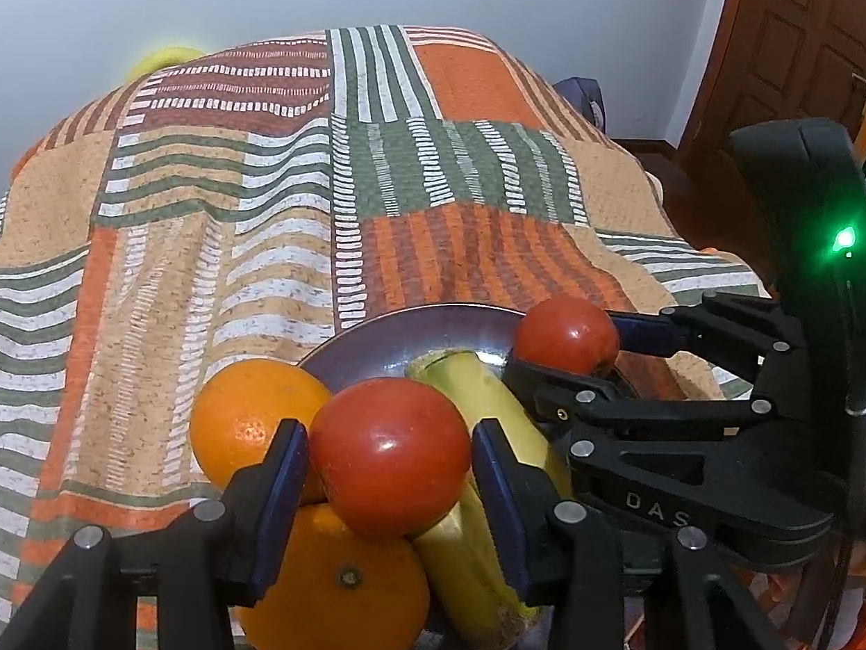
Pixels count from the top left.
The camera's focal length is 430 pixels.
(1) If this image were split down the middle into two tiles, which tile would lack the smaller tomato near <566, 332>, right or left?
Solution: Left.
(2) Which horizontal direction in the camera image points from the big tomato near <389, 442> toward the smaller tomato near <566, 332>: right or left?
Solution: Right.
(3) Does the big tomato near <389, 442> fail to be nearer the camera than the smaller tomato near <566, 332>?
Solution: No.
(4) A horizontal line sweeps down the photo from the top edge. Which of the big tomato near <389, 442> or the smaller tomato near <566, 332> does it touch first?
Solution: The smaller tomato.
